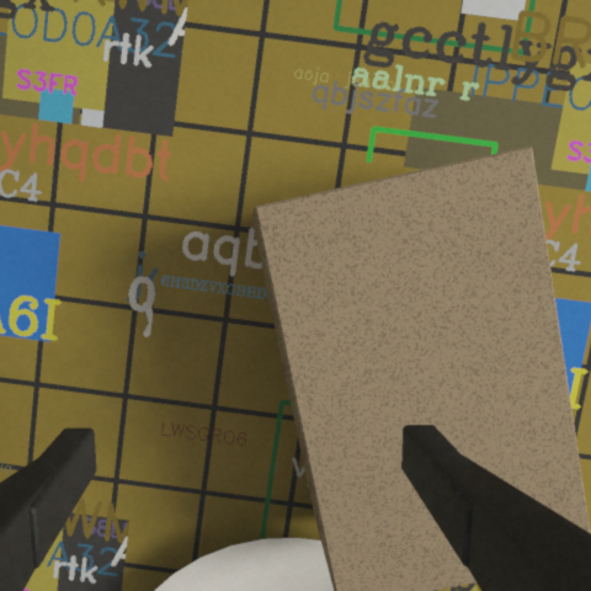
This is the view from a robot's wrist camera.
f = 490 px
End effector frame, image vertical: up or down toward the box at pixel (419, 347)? up
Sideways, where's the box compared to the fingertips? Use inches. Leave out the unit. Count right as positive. 2
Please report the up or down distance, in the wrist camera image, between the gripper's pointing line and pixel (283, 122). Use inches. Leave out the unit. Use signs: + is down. -4
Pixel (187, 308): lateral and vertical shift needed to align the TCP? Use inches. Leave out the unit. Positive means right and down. (-1, -1)
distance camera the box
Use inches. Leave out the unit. 6
